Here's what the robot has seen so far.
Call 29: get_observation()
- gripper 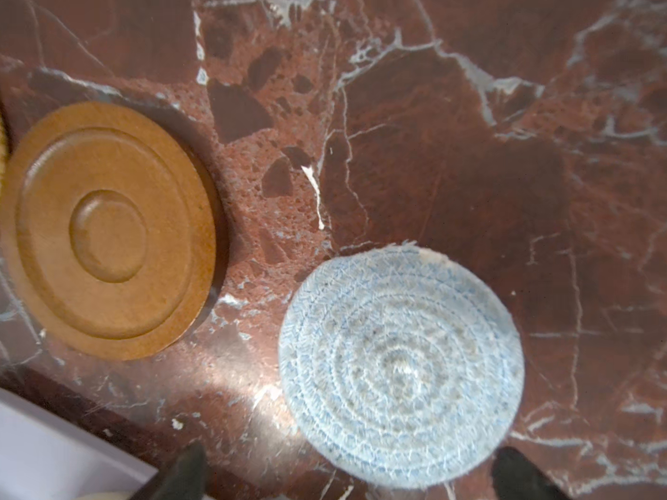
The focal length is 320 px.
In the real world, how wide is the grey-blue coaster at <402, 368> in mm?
106 mm
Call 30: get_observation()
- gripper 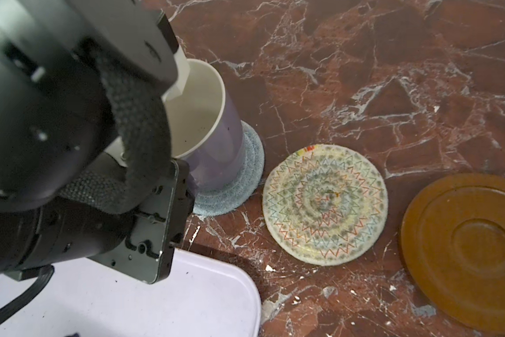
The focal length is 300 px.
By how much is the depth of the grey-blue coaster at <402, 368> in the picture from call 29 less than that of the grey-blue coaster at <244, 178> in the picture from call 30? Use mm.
154 mm
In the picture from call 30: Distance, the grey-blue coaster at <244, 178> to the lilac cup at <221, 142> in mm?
77 mm
